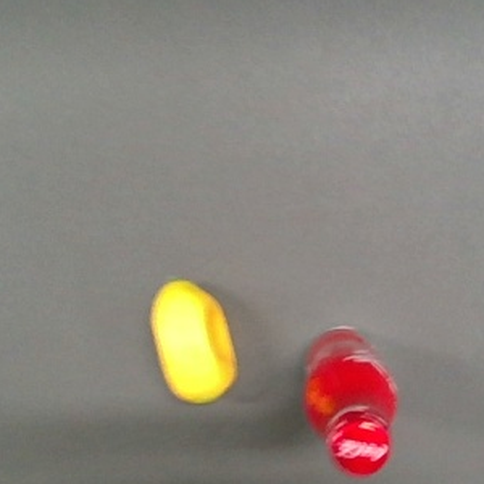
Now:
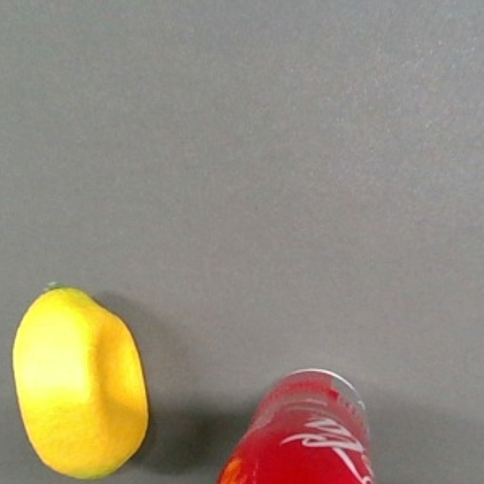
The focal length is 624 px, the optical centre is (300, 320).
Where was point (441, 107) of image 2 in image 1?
[420, 151]
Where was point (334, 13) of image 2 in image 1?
[348, 91]
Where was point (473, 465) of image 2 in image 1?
[450, 387]
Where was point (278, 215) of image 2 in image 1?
[315, 226]
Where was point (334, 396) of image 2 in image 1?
[361, 341]
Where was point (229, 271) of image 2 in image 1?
[284, 265]
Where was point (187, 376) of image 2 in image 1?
[258, 336]
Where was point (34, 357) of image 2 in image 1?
[171, 324]
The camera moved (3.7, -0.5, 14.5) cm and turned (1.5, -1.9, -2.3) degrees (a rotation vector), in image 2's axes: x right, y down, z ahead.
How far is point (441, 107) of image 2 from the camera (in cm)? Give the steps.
Same point in image 1: (420, 151)
Lens distortion: small
Corrected for the turn = (420, 151) rotated by (-1.5, 1.9, 2.3) degrees = (447, 173)
Parallax in y = 173 − 107 = 66 px
Pixels from centre = 173 − 320 = -147 px
Depth = (focal length × move down − pixels from centre × move ahead) ÷ parallax = (624 × (-0.5) − (-147) × 14.5) ÷ 66 = (-312 − (-2131.5)) ÷ 66 = 1819.5 ÷ 66 = 27.6 cm
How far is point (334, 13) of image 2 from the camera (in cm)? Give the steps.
Same point in image 1: (348, 91)
Lens distortion: small
Corrected for the turn = (348, 91) rotated by (-1.5, 1.9, 2.3) degrees = (377, 111)
Parallax in y = 111 − 13 = 98 px
Pixels from centre = 111 − 320 = -209 px
Depth = (focal length × move down − pixels from centre × move ahead) ÷ parallax = (624 × (-0.5) − (-209) × 14.5) ÷ 98 = (-312 − (-3030.5)) ÷ 98 = 2718.5 ÷ 98 = 27.7 cm
